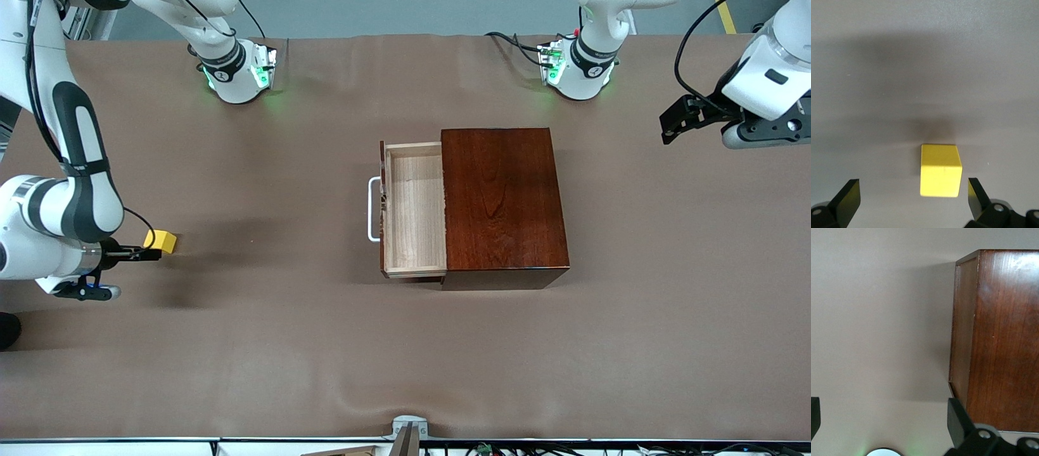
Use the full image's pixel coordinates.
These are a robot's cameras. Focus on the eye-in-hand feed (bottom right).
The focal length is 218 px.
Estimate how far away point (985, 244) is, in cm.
55.7
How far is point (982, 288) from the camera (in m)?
0.375
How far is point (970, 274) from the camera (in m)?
0.419
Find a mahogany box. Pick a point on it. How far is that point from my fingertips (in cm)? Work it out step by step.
Where the fingertips would meet: at (883, 409), depth ≈ 16.4 cm
Mahogany box: at (1013, 342), depth ≈ 38.8 cm
Ahead = object depth − fingertip depth = 38.8 − 16.4 = 22.4 cm
Right of the fingertips ≈ 21.9 cm
Down from the fingertips ≈ -3.6 cm
Distance = √(ahead² + right² + down²) = √(22.4² + 21.9² + (-3.6)²) = 31.5 cm
